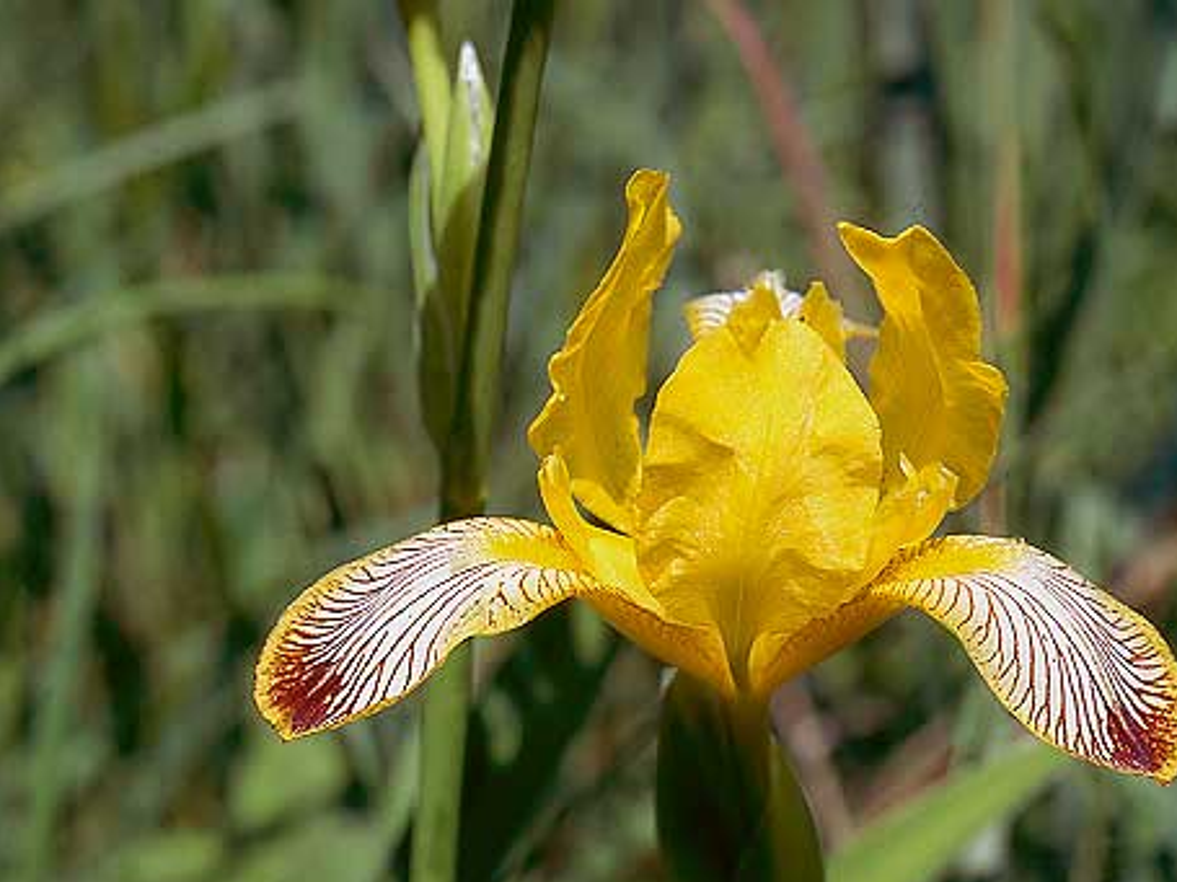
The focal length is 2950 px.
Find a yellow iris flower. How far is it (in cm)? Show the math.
Position in the image: (754, 513)
Endpoints: (280, 622), (1134, 614)
Apparent span = sqrt((1134 - 280)^2 + (622 - 614)^2) = 854 px
Actual span: about 6.5 cm
Distance = focal length * actual span / apparent span = 2950 * 6.5 / 854 = 22.5 cm
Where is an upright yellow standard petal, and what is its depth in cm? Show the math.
Position in the image: (759, 479)
Endpoints: (738, 681), (774, 298)
Apparent span = sqrt((774 - 738)^2 + (681 - 298)^2) = 385 px
Actual span: about 2.9 cm
Distance = focal length * actual span / apparent span = 2950 * 2.9 / 385 = 22.2 cm
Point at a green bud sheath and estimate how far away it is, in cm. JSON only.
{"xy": [738, 865], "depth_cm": 23.3}
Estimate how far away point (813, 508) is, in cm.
22.4
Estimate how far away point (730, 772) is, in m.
0.231
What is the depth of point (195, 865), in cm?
34.4
